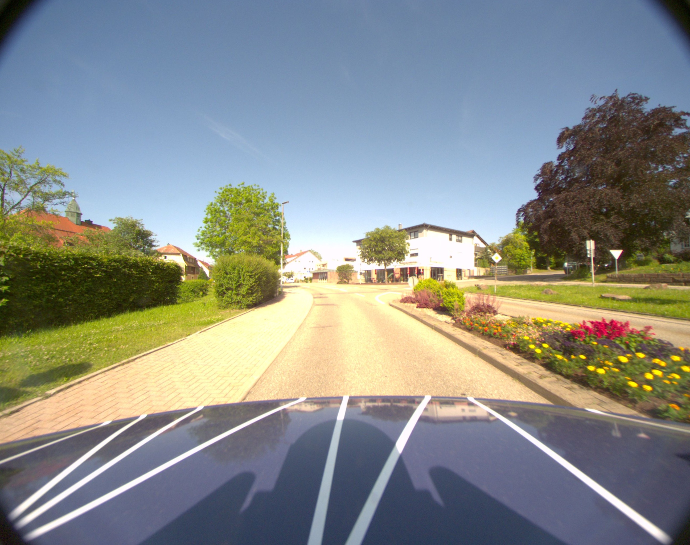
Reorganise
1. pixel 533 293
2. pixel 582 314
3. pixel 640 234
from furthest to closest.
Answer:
pixel 640 234, pixel 533 293, pixel 582 314

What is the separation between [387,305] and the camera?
470 inches

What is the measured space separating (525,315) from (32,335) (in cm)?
1477

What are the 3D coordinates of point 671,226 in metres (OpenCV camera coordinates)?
(24.94, -3.70, 18.58)

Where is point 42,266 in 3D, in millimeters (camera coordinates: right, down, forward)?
(-8060, -222, 6432)

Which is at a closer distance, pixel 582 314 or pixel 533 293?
pixel 582 314

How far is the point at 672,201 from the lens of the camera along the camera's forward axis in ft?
58.5

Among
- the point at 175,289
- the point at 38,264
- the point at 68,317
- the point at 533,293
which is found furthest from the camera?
the point at 533,293

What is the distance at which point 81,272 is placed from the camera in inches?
293

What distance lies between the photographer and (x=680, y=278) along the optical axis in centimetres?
1646

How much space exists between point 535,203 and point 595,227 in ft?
19.4

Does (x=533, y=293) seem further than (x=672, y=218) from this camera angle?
No

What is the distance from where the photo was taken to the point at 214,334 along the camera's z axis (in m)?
6.20

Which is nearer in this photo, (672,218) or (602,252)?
(672,218)

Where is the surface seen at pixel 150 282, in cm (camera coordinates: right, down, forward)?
(-802, 30, 992)

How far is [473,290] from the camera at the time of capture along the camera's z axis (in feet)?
57.7

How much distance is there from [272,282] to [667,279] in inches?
1051

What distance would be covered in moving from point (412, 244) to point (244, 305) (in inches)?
1342

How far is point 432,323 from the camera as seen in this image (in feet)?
23.1

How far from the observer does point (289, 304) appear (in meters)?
12.4

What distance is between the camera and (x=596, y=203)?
20.5m

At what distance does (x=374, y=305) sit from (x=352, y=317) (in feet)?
9.73

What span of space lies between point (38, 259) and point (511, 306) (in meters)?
16.6
